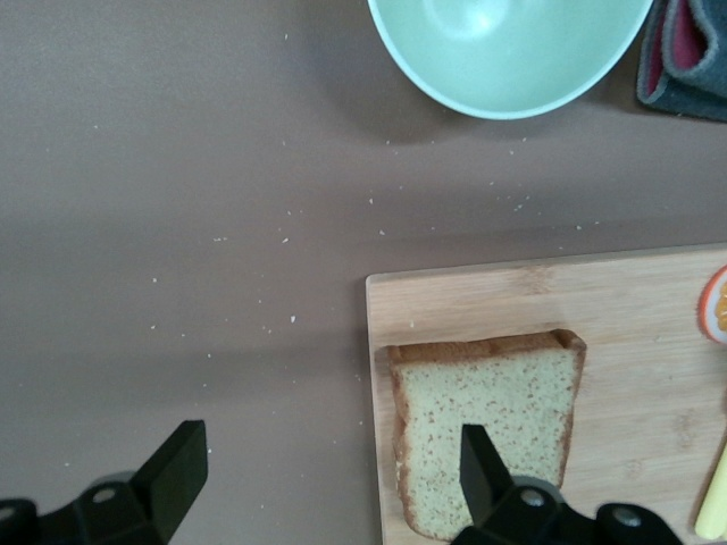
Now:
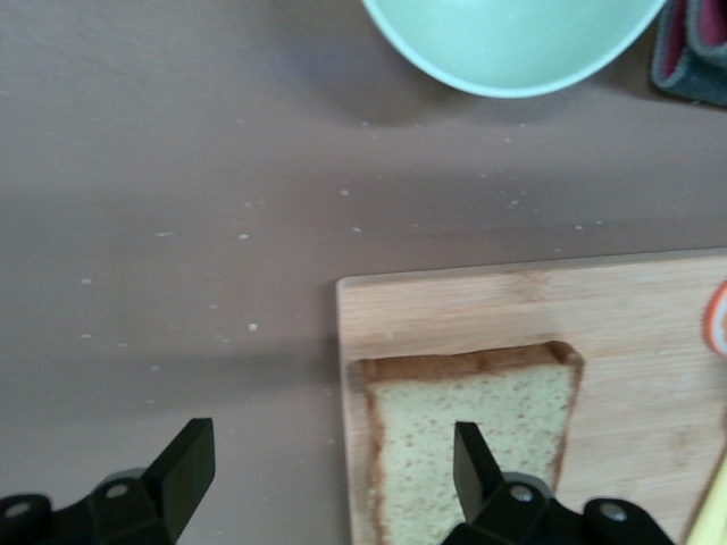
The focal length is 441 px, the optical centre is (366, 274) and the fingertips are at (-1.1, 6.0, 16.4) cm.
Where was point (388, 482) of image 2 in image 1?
[413, 455]
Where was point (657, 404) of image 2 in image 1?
[658, 388]
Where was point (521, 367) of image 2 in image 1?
[529, 351]
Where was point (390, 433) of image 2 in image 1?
[414, 410]
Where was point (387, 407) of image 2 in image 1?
[411, 386]
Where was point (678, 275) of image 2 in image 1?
[671, 268]
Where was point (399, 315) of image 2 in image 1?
[420, 306]
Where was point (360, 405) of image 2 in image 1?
[387, 388]
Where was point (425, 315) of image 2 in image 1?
[442, 306]
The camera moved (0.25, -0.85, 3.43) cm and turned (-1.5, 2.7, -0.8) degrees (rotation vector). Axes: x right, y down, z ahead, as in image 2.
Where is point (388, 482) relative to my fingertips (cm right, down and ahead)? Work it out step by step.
In image 1: (413, 455)
Lens distortion: small
With the camera's turn undone = (413, 455) rotated by (1.5, -2.7, 0.8) degrees = (389, 441)
Shift in y = 441 - 482 = -41 px
Pixels from centre = 441 - 274 = 167 px
Depth = (focal length * move down - pixels from centre * move ahead) / shift = (441 * (-0.85) - 167 * 3.43) / (-41) = (-374.85 - 572.81) / (-41) = -947.66 / (-41) = 23.1 cm
Right of the camera = (x - centre x) * depth / focal length = (388 - 366) * 23.1 / 441 = 1.2 cm
Down from the camera = (y - centre y) * depth / focal length = (482 - 274) * 23.1 / 441 = 10.9 cm
From the fingertips = (right, down, depth) - fingertips = (1.2, 10.9, 23.1) - (-1.1, 6.0, 16.4) = (2.3, 4.9, 6.7) cm
Between the fingers? no
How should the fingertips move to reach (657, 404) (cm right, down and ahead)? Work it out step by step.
In image 1: (658, 388)
Lens distortion: small
With the camera's turn undone = (658, 388) rotated by (1.5, -2.7, 0.8) degrees = (626, 376)
Shift in x = 626 - 657 = -31 px
Pixels from centre = 626 - 366 = 260 px
Depth = (focal length * move right - pixels from centre * move ahead) / shift = (441 * 0.25 - 260 * 3.43) / (-31) = (110.25 - 891.8) / (-31) = -781.55 / (-31) = 25.2 cm
Right of the camera ≈ 16.8 cm
Down from the camera ≈ 7.6 cm
From the fingertips = (right, down, depth) - fingertips = (16.8, 7.6, 25.2) - (-1.1, 6.0, 16.4) = (17.9, 1.6, 8.8) cm
Between the fingers? no
